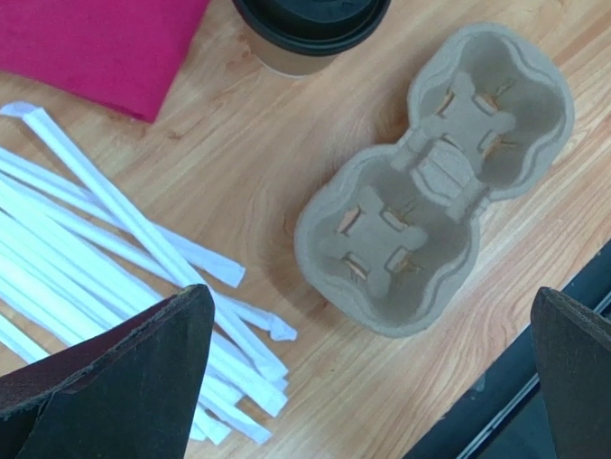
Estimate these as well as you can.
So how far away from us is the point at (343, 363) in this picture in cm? 38.9 cm.
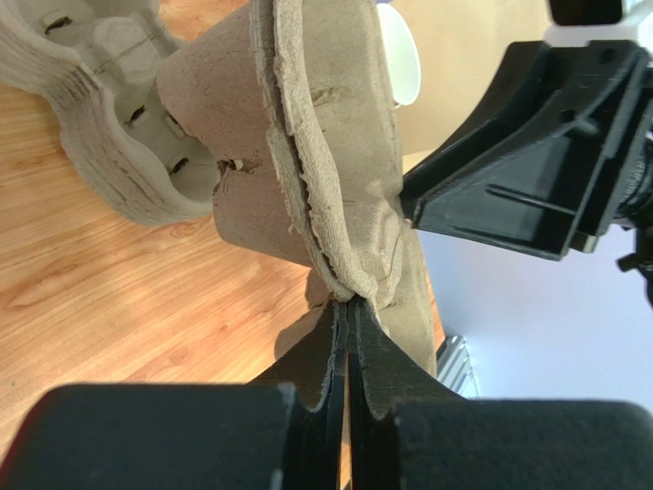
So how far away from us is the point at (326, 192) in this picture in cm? 12.3 cm.
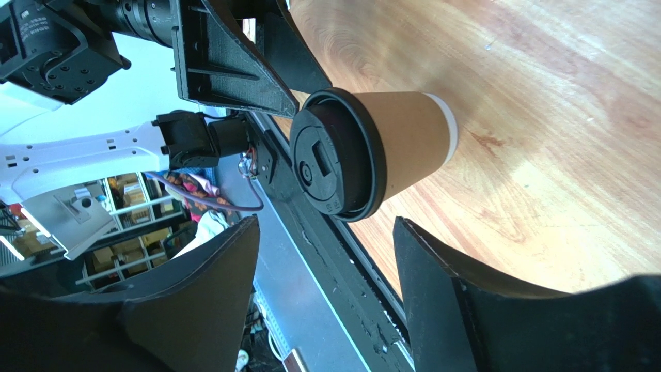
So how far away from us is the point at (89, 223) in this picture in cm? 97.0 cm.
